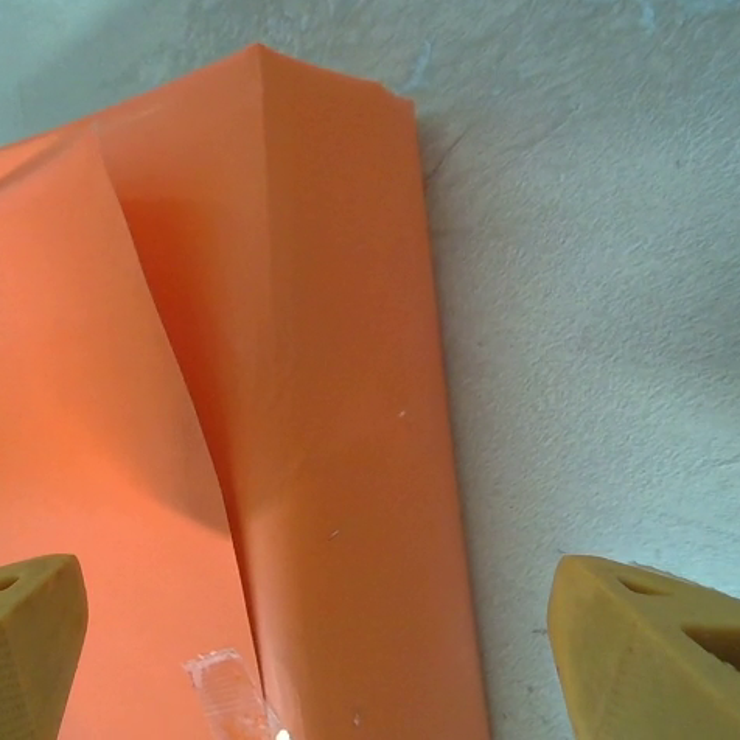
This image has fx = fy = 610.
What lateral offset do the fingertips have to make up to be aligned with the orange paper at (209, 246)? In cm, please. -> left 1.8
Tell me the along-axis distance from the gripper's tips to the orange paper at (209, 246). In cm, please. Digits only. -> 2.7
